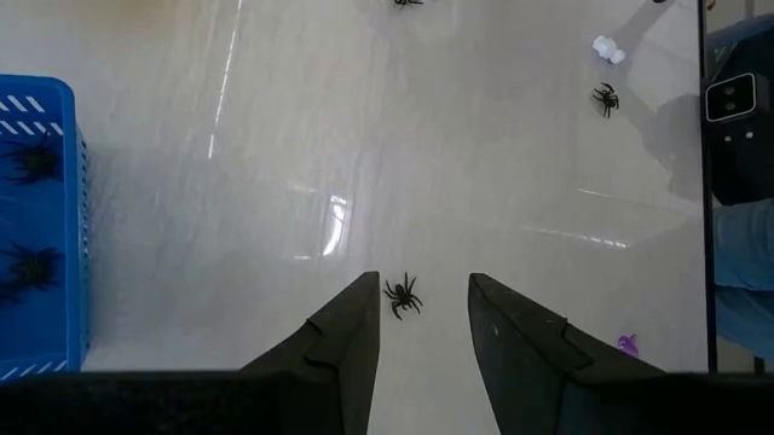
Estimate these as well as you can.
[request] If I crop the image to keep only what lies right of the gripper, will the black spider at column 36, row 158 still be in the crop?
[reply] no
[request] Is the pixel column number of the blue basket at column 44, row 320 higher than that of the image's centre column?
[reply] no
